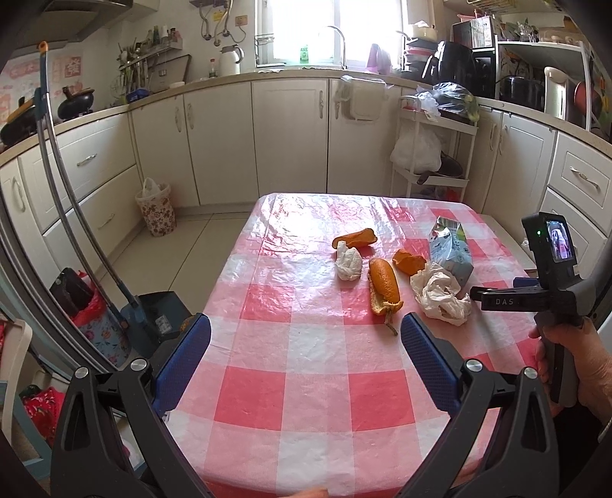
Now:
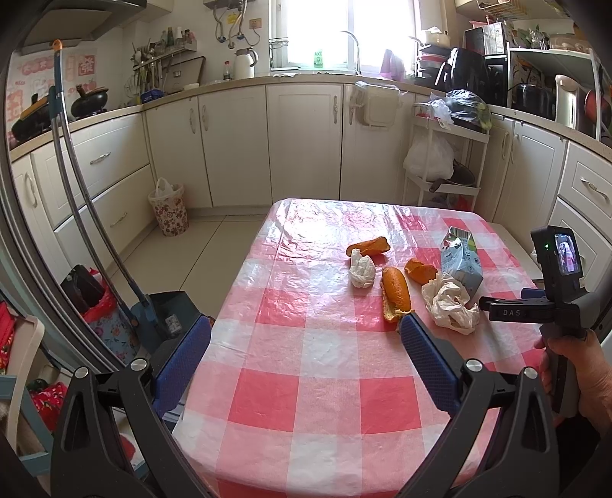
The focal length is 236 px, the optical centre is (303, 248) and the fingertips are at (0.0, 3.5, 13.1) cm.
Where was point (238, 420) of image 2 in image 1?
[223, 419]
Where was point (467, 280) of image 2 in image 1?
[457, 270]
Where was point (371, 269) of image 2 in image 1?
[358, 261]
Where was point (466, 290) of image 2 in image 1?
[456, 280]
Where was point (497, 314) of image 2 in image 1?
[489, 304]
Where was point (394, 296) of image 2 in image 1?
[382, 287]
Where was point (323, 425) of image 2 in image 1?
[311, 422]
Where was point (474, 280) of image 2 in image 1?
[465, 269]
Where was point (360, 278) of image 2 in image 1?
[346, 271]
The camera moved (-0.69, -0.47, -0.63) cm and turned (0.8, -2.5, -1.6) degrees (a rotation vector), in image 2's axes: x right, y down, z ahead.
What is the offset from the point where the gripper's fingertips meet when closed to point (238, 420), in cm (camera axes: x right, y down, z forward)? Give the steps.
Same point in image 1: (223, 419)
Lens distortion: too large to triangulate
Depth by eye ≈ 15.1 cm
Right of the camera ≈ -5.4 cm
Down from the camera ≈ 14.2 cm
From the fingertips = (right, down, depth) - fingertips = (-5.4, 14.2, 15.1) - (0.0, 3.5, 13.1) = (-5.4, 10.7, 2.0) cm
Between the fingers? no
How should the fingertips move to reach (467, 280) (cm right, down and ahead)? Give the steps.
Same point in image 1: (457, 270)
Lens distortion: too large to triangulate
Depth by eye ≈ 24.5 cm
Right of the camera ≈ 20.8 cm
Down from the camera ≈ 4.1 cm
From the fingertips = (right, down, depth) - fingertips = (20.8, 4.1, 24.5) - (0.0, 3.5, 13.1) = (20.8, 0.6, 11.4) cm
Between the fingers? no
